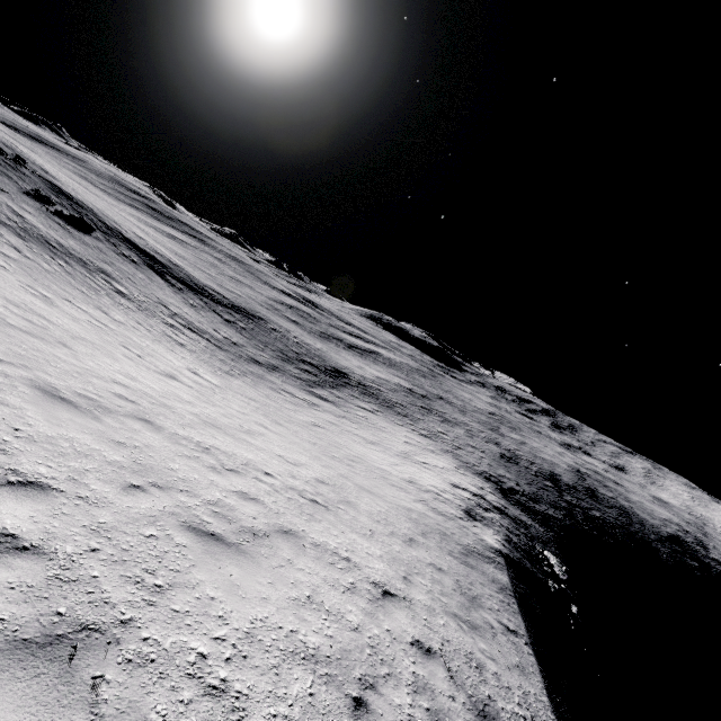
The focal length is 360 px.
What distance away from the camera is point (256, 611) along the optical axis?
441 centimetres

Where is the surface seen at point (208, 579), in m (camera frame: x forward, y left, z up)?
(4.45, 1.87, -2.71)

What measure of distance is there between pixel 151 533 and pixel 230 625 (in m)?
1.59

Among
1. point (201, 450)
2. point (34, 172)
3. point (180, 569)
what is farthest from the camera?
point (34, 172)

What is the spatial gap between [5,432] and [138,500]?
1.96 metres

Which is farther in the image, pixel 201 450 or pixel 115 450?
pixel 201 450

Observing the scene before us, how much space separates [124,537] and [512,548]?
1957cm

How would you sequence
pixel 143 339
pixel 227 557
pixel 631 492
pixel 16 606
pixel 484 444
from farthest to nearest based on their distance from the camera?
1. pixel 631 492
2. pixel 484 444
3. pixel 143 339
4. pixel 227 557
5. pixel 16 606

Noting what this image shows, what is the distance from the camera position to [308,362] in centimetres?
4044

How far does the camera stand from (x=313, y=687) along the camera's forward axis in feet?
12.6

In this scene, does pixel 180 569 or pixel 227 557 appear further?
pixel 227 557

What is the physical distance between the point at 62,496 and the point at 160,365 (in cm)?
1105

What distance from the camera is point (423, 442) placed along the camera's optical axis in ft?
110

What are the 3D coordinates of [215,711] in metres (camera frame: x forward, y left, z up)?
(3.05, 1.22, -2.97)

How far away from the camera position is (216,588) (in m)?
4.38

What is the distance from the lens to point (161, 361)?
15.2 metres

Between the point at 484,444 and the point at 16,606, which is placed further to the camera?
the point at 484,444

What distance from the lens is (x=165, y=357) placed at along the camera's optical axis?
16.1 meters

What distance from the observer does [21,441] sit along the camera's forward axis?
4906mm

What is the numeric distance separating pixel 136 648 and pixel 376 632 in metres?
3.61

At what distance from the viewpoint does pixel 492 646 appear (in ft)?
25.5

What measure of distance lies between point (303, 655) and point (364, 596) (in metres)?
2.24

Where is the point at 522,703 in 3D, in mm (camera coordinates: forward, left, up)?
(6414, -2876, -6103)
